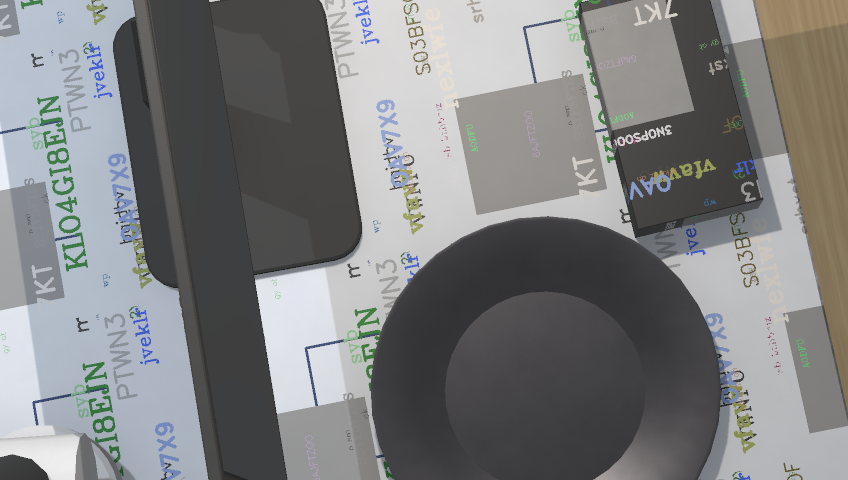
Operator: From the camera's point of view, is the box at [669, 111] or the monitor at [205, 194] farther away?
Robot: The box.
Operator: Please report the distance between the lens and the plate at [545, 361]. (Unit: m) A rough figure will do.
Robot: Approx. 1.7 m.
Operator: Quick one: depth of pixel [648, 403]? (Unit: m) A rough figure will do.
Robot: Approx. 1.7 m.
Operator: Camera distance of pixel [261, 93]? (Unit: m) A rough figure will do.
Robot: Approx. 1.7 m.
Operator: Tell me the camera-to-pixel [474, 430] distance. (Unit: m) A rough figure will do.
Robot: Approx. 1.7 m.
